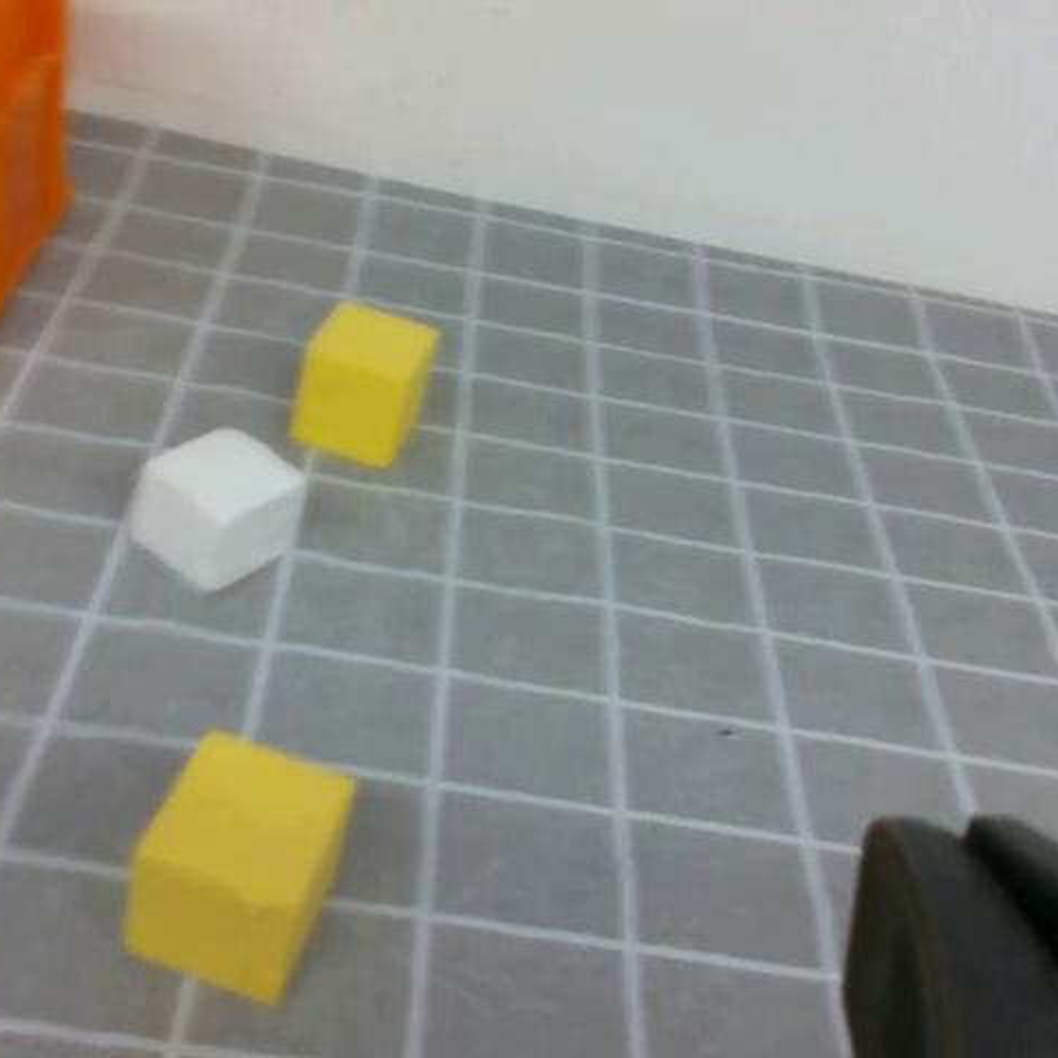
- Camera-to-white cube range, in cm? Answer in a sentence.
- The white cube sits about 36.4cm away.
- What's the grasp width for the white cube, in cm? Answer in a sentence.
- I'd estimate 4.5cm.
